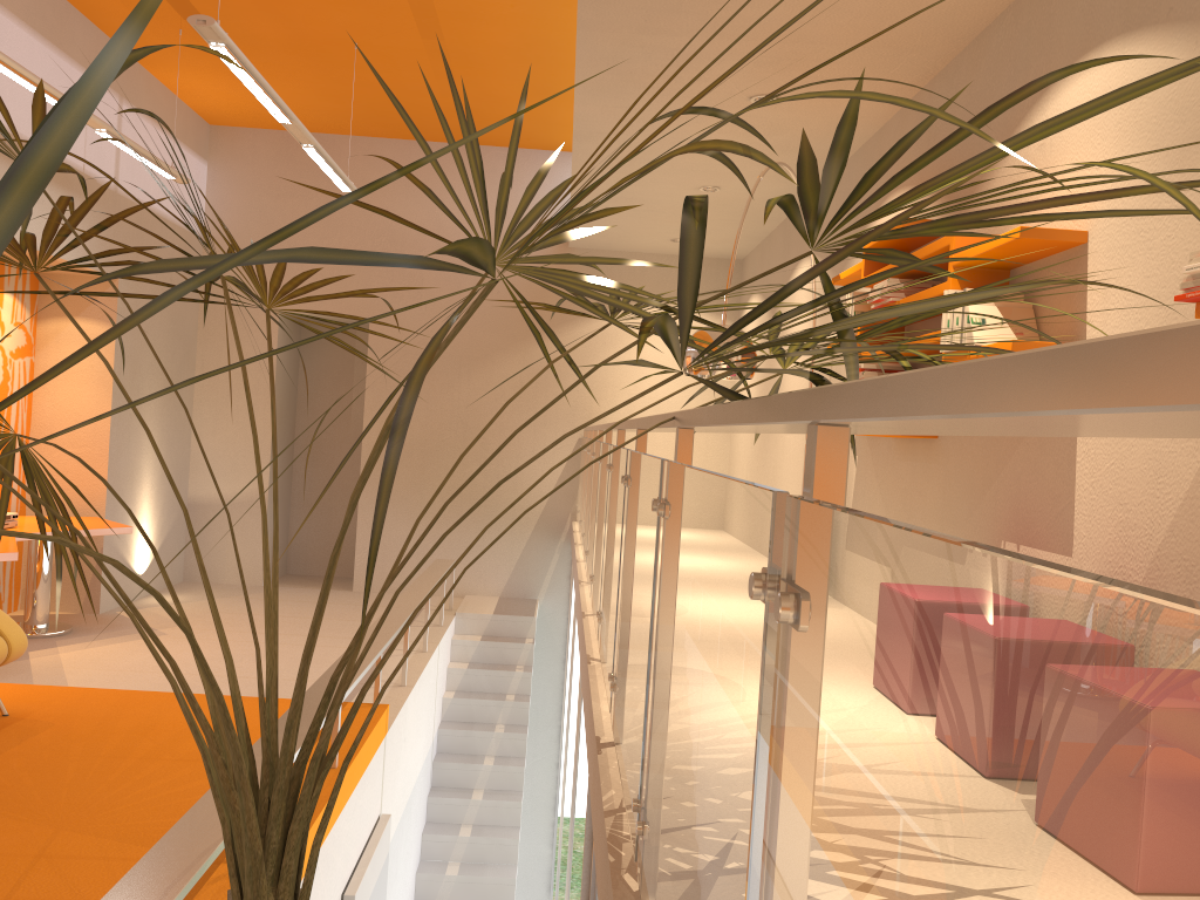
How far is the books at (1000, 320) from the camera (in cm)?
361.1
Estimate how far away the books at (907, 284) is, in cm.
462.1
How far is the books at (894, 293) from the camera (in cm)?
460.8
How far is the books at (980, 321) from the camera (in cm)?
364.0
